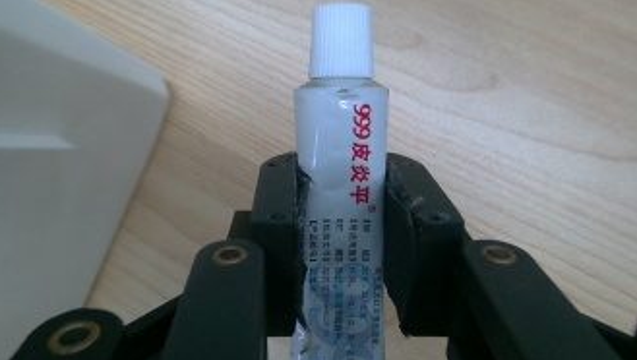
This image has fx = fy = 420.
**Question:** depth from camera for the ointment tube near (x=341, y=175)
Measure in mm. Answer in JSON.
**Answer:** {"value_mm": 90}

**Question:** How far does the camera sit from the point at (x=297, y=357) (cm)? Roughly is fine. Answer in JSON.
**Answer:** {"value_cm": 10}

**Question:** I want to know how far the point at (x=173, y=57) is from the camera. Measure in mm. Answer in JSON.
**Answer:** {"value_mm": 168}

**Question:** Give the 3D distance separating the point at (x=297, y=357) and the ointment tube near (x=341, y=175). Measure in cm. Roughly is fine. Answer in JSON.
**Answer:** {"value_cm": 4}

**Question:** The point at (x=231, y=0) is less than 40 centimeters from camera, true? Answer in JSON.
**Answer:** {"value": true}

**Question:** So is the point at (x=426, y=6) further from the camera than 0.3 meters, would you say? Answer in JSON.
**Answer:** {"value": false}

